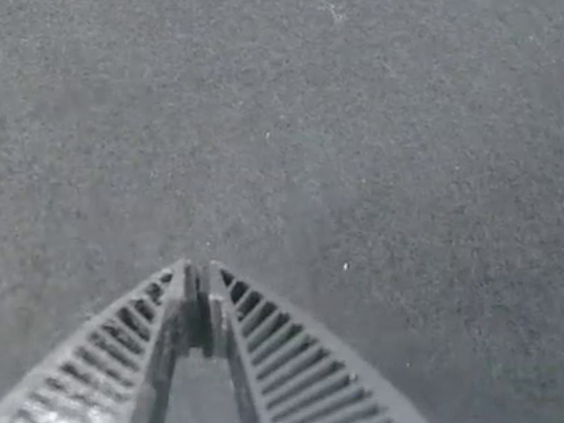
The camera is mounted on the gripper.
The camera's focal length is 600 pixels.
<question>What distance is the spot at pixel [304, 166] from the camera at?
A: 4.2 inches
B: 7.3 inches</question>
<answer>B</answer>
<question>Which one is closer up, the spot at pixel [482, 338] or the spot at pixel [332, 379]?
A: the spot at pixel [482, 338]
B: the spot at pixel [332, 379]</question>
<answer>B</answer>
<question>Please tell me the depth of the spot at pixel [25, 345] as seen from the camera.
A: 19.4 inches
B: 6.9 inches
C: 11.6 inches
D: 32.4 inches</question>
<answer>B</answer>
<question>What's the depth of the spot at pixel [49, 292] in this frame?
A: 4.5 inches
B: 11.2 inches
C: 2.8 inches
D: 7.1 inches</question>
<answer>D</answer>
<question>depth from camera for the spot at pixel [85, 157]
A: 7.6 inches
B: 4.8 inches</question>
<answer>A</answer>
